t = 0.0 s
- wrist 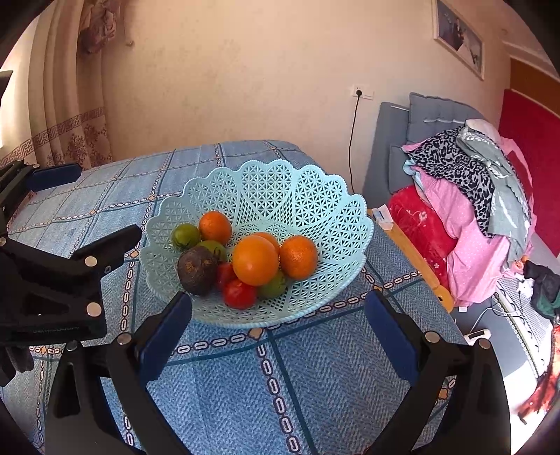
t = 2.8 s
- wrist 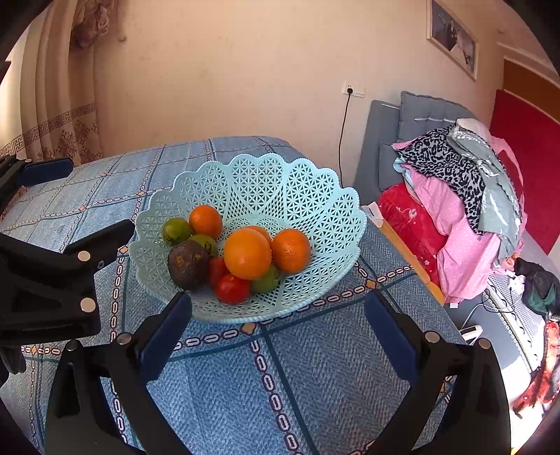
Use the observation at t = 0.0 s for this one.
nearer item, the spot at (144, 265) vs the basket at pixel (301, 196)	The spot at (144, 265).
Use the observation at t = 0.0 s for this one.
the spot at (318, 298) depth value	0.150m.
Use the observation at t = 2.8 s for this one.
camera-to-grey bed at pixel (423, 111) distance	1.060m.
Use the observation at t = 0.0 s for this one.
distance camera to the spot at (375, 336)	0.154m.
